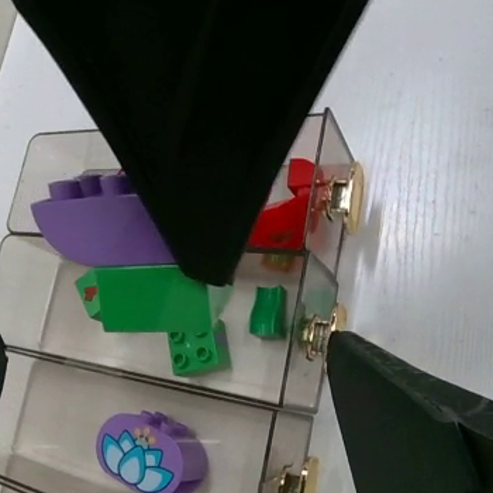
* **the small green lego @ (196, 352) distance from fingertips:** 19.0 centimetres
